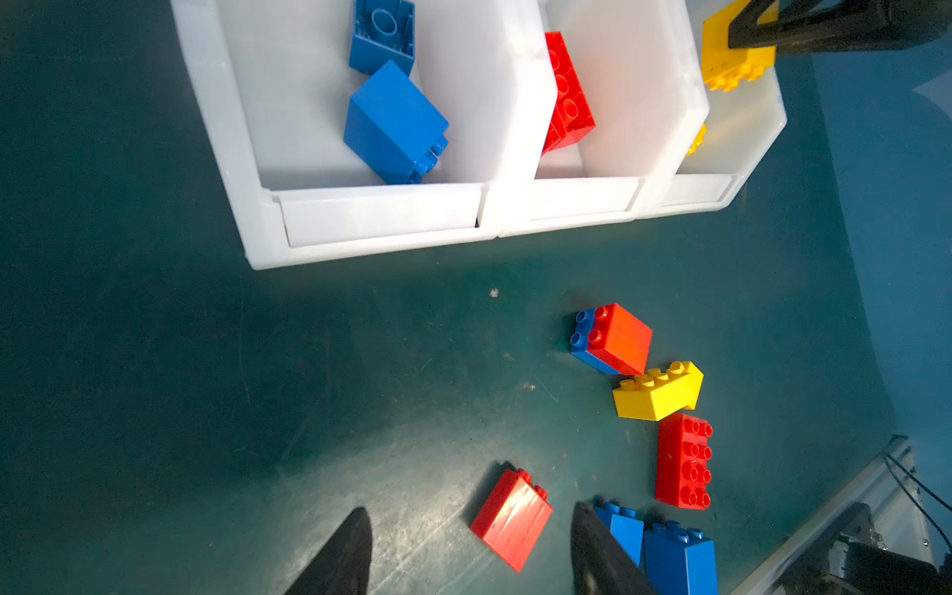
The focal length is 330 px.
**Someone behind the camera is looking at the blue lego seen at <394, 129>. Which way should they turn their head to see the blue brick seen at <679, 550>, right or left? Format: JSON**
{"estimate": "right"}

**Bucketing x into two bins where bin 0 is the left half, which does the blue brick seen at <679, 550> fall in, column 1 or column 0? Format: JSON**
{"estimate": "column 1"}

**Scanning the photo bottom row first and moving up, which gets encountered later, the blue brick seen at <679, 550> or the blue lego seen at <394, 129>? Format: JSON**
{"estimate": "the blue lego"}

**If you swept your eyes up from the bottom edge of the picture, which of the blue lego seen at <394, 129> or the red lego seen at <510, 521> would you come to first? Format: JSON**
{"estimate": "the red lego"}

